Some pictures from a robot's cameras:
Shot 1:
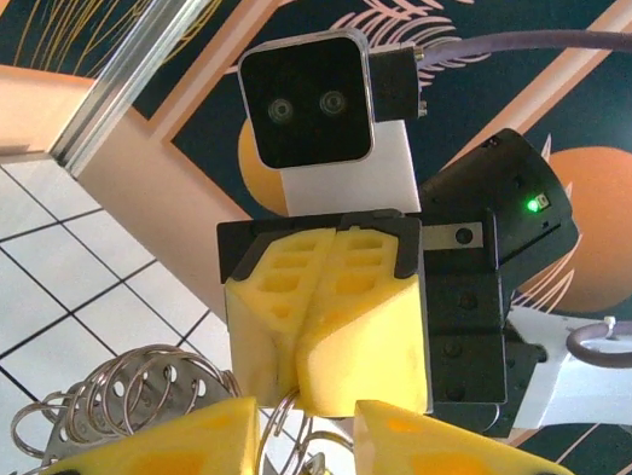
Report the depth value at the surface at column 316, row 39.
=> ~15.6 centimetres
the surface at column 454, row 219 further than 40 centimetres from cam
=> no
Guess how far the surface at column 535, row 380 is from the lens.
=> ~26.6 centimetres
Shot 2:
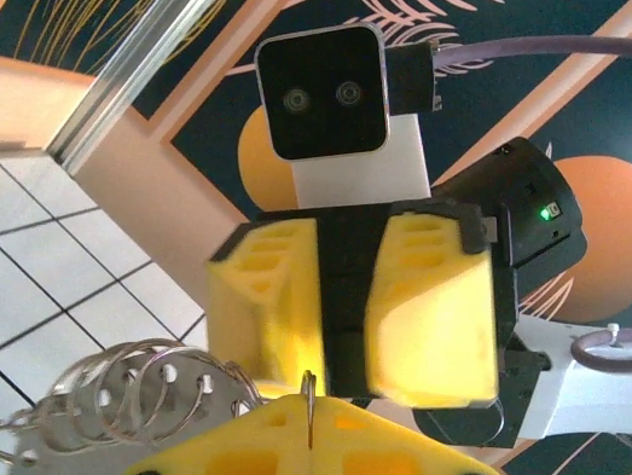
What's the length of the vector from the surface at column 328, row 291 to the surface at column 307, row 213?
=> ~3.0 centimetres
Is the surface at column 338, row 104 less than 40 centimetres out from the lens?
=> yes
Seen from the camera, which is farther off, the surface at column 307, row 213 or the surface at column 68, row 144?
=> the surface at column 68, row 144
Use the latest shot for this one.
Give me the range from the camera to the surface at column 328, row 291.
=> ~17.2 centimetres
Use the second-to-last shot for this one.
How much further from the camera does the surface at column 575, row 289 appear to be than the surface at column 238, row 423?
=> ~59.9 centimetres
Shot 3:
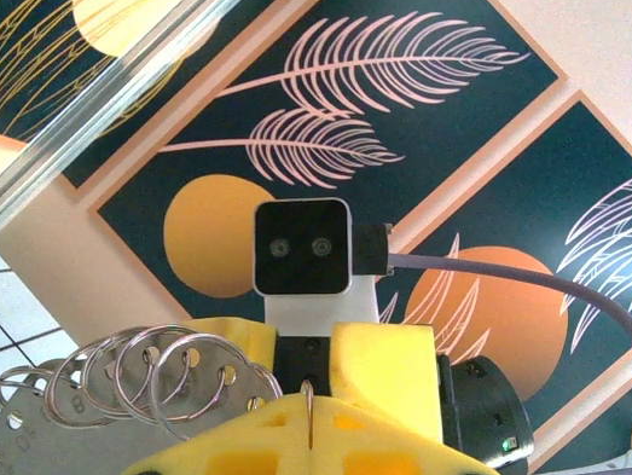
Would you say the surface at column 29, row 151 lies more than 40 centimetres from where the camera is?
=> yes
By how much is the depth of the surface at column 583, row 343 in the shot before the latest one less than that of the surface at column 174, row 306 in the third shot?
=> 40.1 centimetres
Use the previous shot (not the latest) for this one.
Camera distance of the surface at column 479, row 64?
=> ~62.5 centimetres
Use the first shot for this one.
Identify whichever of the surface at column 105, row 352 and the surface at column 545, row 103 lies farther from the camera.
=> the surface at column 545, row 103
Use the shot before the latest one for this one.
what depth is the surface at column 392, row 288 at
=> ~9.9 centimetres
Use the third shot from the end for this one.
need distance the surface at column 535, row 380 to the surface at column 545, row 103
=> ~47.1 centimetres
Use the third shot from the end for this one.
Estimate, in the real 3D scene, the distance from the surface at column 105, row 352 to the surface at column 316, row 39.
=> ~40.4 centimetres
